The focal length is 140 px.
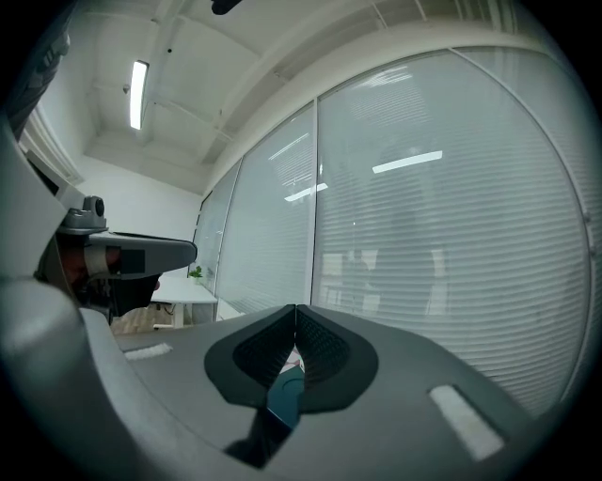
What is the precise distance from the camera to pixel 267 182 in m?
0.906

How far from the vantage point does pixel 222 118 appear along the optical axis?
1676mm

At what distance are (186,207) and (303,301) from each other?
10.317ft

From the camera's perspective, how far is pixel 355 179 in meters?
0.501

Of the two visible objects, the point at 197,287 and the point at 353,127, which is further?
the point at 197,287

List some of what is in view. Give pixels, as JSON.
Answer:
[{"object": "teal box", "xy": [285, 394]}]

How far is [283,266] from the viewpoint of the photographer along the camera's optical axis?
2.122 feet

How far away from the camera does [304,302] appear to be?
524mm

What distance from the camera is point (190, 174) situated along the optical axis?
99.37 inches

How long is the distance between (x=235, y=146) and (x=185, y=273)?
2538 millimetres

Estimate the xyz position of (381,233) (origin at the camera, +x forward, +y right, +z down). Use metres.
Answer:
(0.407, 0.248, -0.016)

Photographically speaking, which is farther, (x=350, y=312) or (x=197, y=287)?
(x=197, y=287)

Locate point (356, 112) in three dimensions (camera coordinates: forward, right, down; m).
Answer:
(0.543, 0.278, -0.632)

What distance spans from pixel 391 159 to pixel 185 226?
3.298 meters

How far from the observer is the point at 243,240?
3.116ft

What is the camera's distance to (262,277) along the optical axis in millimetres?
727

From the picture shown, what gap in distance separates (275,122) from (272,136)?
0.197m

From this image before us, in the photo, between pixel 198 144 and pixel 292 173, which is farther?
pixel 198 144
